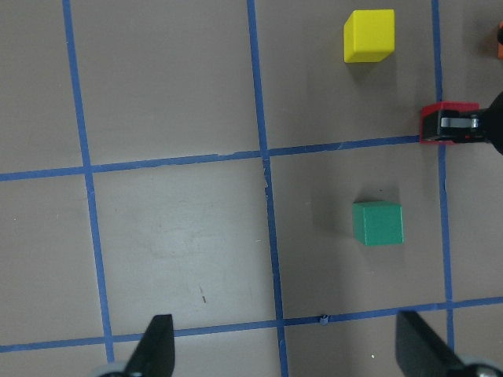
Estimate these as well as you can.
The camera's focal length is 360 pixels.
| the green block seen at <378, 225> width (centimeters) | 6 |
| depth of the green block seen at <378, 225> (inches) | 18 |
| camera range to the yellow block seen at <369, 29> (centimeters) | 43 |
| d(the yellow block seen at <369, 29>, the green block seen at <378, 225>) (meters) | 0.24 |
